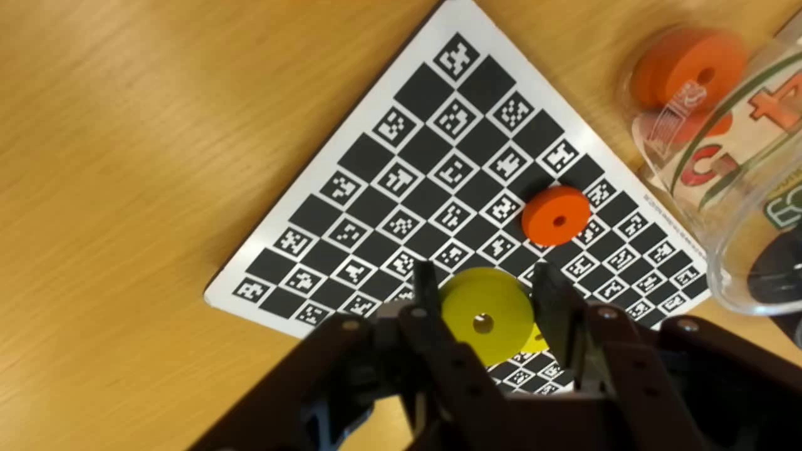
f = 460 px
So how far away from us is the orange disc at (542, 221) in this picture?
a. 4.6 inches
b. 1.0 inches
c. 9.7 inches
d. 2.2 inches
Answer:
c
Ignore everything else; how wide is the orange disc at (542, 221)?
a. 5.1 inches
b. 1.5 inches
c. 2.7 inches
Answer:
b
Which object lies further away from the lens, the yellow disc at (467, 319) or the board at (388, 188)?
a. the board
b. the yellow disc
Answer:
a
